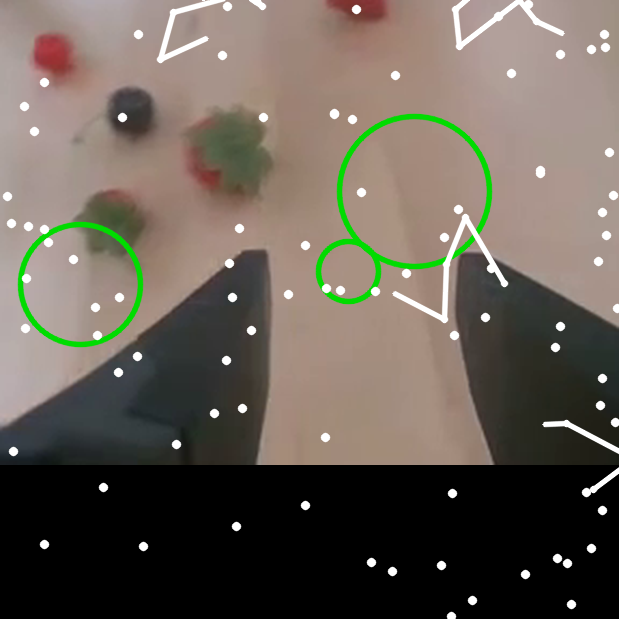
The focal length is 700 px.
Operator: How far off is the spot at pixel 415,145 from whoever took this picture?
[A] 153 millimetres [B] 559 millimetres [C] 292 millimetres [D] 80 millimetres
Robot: C
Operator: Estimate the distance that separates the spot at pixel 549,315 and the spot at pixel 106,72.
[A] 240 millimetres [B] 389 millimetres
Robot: B
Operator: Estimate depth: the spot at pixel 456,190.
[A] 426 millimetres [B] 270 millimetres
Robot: B
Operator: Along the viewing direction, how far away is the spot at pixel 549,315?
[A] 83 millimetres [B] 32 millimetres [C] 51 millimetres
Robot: A
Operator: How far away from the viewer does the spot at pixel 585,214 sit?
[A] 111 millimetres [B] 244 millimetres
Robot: B
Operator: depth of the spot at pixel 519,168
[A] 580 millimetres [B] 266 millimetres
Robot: B
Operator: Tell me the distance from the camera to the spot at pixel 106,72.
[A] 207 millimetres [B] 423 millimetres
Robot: B
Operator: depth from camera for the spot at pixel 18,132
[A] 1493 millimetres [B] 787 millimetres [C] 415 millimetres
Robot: C
